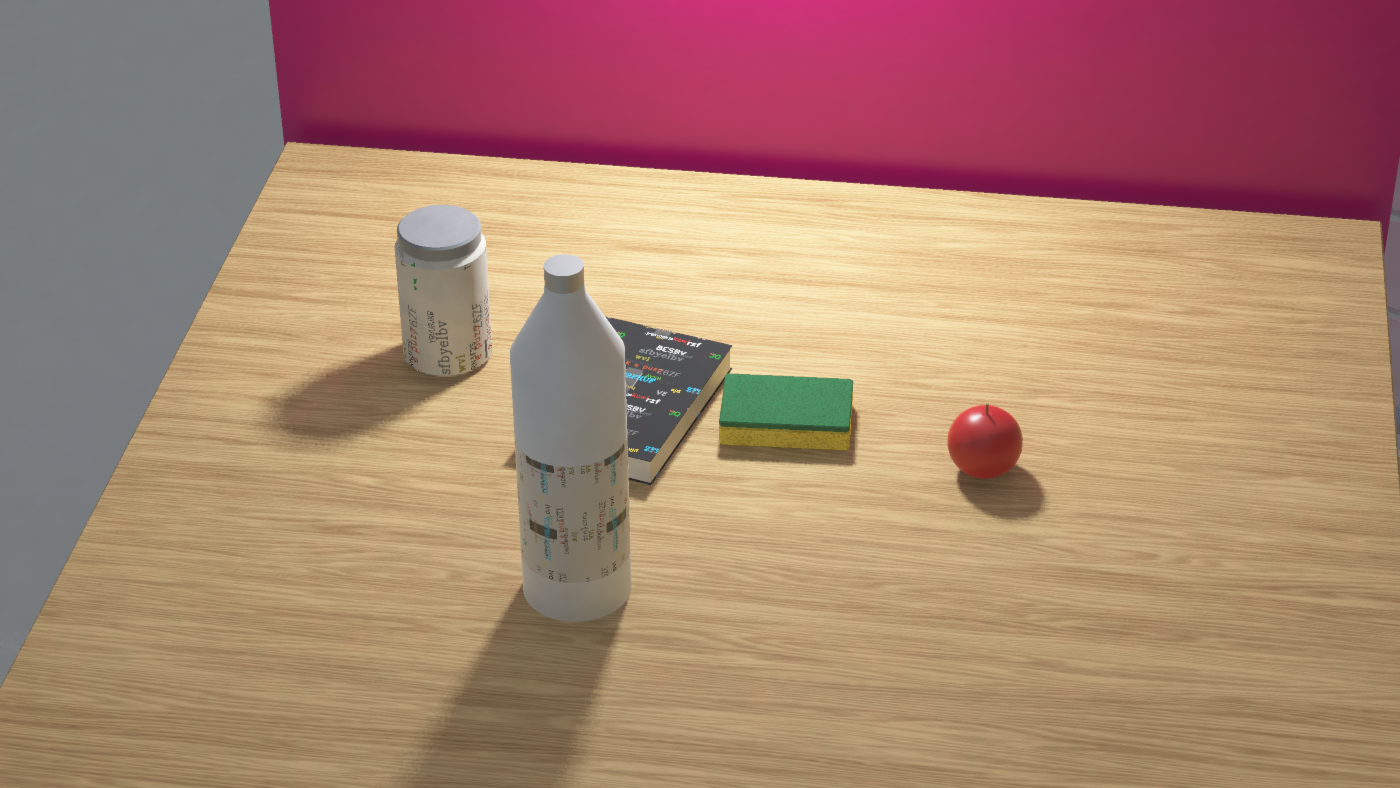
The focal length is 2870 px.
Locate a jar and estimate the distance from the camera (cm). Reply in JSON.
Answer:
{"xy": [443, 290], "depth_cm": 250.3}

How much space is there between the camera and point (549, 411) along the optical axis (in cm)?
217.1

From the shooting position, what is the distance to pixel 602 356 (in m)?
2.162

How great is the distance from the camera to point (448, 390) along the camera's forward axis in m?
2.548

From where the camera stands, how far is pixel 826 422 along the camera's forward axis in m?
2.460

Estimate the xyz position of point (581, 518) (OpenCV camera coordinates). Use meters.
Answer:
(-0.092, 0.097, 2.229)

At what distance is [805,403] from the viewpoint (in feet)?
8.145

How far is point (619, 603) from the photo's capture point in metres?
2.301

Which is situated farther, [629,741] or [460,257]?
[460,257]

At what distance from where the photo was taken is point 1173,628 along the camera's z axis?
2276mm

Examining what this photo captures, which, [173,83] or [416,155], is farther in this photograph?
[173,83]

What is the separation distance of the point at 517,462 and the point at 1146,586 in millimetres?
521

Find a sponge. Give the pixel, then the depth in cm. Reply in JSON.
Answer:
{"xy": [786, 412], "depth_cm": 247.2}

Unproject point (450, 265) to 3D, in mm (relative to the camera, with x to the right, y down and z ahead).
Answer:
(-217, -112, 2493)

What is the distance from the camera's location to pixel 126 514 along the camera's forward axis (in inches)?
94.77

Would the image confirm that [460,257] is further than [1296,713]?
Yes

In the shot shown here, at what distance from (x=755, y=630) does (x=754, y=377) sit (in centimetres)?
31.1

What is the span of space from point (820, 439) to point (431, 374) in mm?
360

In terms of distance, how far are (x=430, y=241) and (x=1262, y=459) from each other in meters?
0.741
